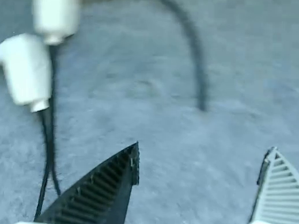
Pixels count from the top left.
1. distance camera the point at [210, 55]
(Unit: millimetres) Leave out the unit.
190
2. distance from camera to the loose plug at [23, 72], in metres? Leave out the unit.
0.19
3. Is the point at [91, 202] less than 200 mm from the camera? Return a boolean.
True
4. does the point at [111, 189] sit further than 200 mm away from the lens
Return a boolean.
False
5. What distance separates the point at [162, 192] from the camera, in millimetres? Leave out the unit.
213
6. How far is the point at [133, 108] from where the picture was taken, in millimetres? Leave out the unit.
207
